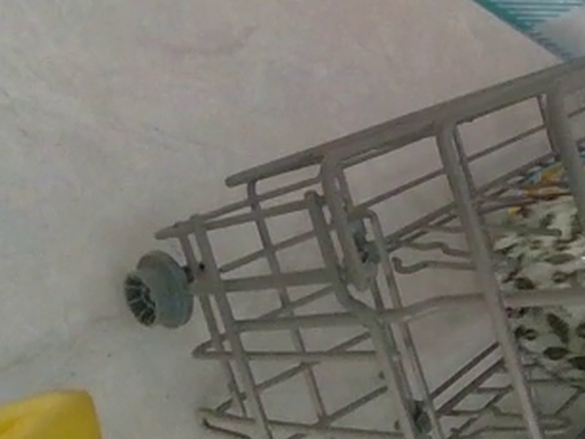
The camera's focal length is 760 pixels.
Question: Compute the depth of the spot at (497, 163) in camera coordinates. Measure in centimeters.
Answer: 58.4 cm

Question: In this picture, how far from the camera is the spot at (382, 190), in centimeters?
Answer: 47.9 cm

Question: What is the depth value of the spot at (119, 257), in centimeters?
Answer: 36.9 cm

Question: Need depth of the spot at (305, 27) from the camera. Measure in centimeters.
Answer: 46.2 cm

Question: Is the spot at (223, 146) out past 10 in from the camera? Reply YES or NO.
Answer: YES

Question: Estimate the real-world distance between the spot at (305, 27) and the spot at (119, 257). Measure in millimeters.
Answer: 188 mm

